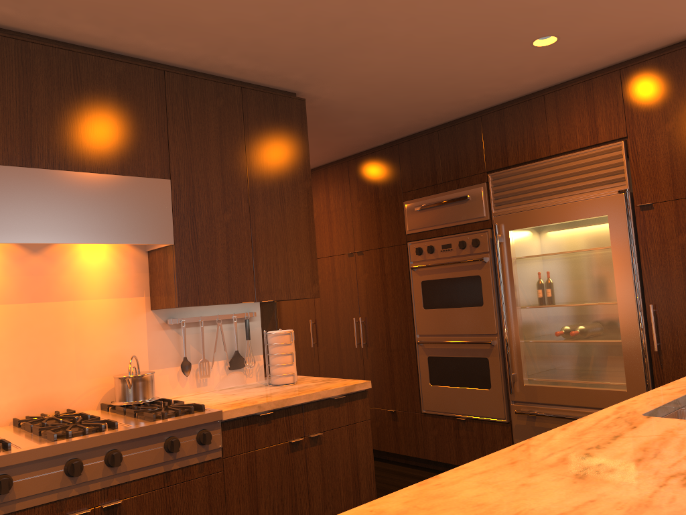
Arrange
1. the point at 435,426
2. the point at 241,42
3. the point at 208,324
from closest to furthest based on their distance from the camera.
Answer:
the point at 241,42
the point at 208,324
the point at 435,426

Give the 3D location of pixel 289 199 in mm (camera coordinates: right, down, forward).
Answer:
(-305, -328, 3361)

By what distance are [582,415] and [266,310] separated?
2010 millimetres

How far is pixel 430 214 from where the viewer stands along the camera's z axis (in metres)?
4.43

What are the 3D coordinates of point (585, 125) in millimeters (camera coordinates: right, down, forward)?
(1451, -793, 3559)

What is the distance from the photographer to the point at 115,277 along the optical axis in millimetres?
2968

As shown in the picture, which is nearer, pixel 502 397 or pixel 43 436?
pixel 43 436

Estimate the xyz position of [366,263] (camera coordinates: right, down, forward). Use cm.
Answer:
(20, 5, 496)

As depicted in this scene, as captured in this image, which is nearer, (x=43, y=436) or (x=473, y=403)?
(x=43, y=436)

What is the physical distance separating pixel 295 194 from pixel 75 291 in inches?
49.9

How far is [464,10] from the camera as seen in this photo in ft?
8.70

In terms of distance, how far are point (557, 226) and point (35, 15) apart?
2992 mm

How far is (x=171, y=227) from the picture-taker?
2.86m

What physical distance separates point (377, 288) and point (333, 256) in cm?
60

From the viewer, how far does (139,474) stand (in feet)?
7.54

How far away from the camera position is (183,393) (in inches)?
124

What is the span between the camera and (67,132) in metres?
2.59

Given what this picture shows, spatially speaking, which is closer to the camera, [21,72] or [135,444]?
[135,444]

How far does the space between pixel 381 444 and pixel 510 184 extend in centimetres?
235

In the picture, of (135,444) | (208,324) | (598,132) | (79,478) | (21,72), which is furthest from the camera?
(598,132)

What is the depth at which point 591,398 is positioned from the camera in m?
3.52

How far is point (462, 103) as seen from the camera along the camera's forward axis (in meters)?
3.96

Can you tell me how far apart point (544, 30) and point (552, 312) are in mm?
1699
